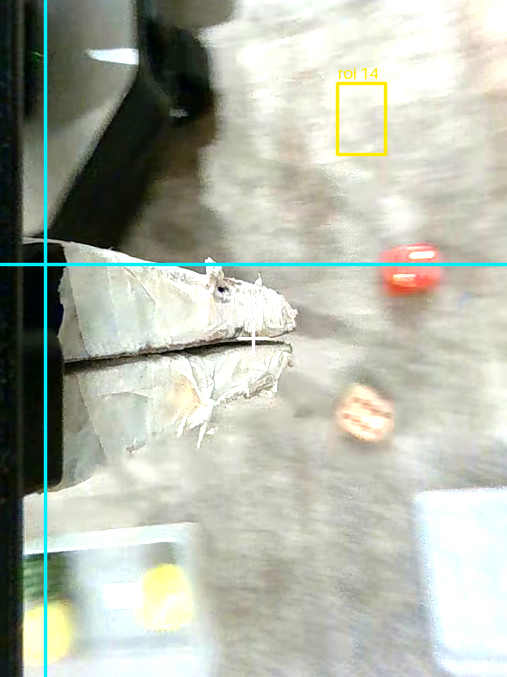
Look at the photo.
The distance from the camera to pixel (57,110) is 14.4 inches.
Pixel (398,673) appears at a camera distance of 21.5 inches.
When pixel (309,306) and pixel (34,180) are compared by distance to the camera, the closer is pixel (34,180).
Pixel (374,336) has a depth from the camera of 21.7 inches.
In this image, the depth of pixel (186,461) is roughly 23.8 inches.
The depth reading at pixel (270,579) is 22.8 inches.
